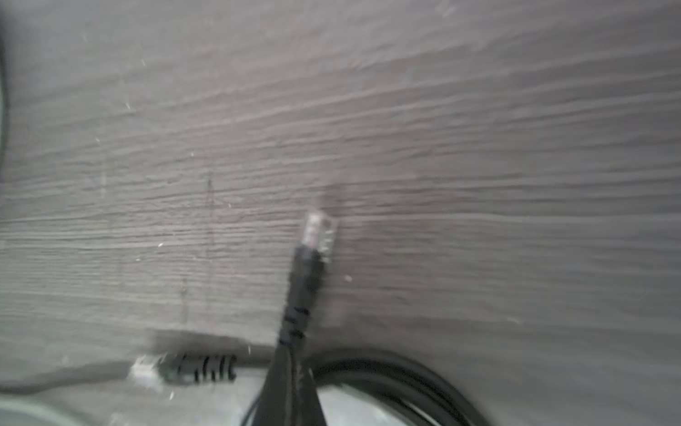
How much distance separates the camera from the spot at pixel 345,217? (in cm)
11.8 centimetres

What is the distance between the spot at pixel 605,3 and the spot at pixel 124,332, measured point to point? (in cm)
21.9 centimetres

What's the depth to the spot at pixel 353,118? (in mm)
119 millimetres

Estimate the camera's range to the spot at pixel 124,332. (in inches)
5.3 inches

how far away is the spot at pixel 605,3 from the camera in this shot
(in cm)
10.6 centimetres

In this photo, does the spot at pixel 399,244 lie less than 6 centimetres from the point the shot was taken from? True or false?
False

